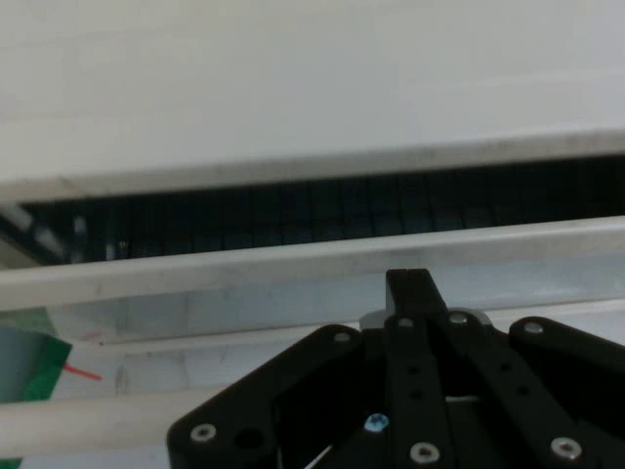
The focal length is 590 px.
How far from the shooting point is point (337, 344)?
137 millimetres

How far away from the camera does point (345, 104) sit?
223 millimetres

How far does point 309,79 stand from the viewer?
22.7 cm

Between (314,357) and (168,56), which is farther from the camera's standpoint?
(168,56)

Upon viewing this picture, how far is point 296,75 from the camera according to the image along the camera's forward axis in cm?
22.8

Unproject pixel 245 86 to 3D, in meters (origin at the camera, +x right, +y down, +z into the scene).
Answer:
(-0.026, -0.057, 0.228)

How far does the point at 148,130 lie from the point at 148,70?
26 mm

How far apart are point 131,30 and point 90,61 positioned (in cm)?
2.0

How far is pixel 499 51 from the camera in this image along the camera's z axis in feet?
0.743

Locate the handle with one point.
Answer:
[89, 421]

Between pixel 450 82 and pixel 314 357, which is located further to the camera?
pixel 450 82

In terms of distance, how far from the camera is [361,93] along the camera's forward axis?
224mm

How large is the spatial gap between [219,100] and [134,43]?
45 millimetres

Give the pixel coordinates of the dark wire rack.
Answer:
(322, 216)

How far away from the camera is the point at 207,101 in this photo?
22.7cm

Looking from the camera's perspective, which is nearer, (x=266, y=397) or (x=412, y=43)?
(x=266, y=397)

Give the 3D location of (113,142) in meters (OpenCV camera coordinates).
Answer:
(-0.075, -0.035, 0.224)

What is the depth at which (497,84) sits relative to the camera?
0.222m

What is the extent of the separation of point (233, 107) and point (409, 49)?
71mm
